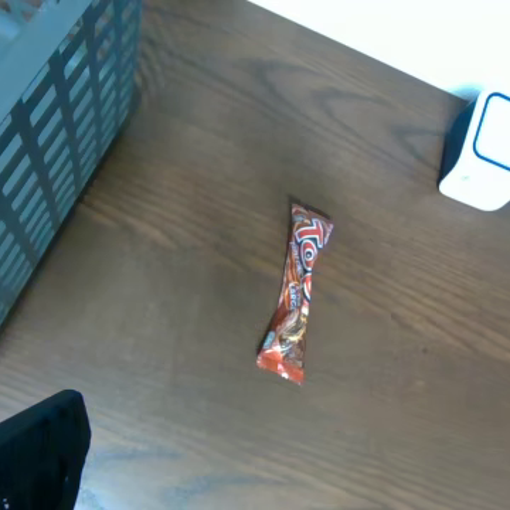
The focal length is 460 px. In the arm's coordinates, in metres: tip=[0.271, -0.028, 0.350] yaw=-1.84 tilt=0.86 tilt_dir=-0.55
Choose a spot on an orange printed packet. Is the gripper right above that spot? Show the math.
Orange printed packet: at (279, 359)
Spot straight below the gripper: (178, 422)
Offset right in the picture ≈ 0.090 m
Offset up in the picture ≈ 0.060 m
Picture right, in the arm's axes = (cos(yaw), sin(yaw)) = (cos(-1.84), sin(-1.84)) = (-0.266, -0.964)
Picture up, in the arm's axes = (-sin(yaw), cos(yaw)) = (0.964, -0.266)
Move = offset right · picture right + offset up · picture up = 0.090 · (-0.266, -0.964) + 0.060 · (0.964, -0.266) = (0.034, -0.103) m
Target = tip + move = (0.271, -0.028) + (0.034, -0.103) = (0.305, -0.131) m
Length of the move = √(0.034² + (-0.103)²) = 0.108 m
Lined up (within 0.02 m)? 0.108 ≥ 0.02, so no
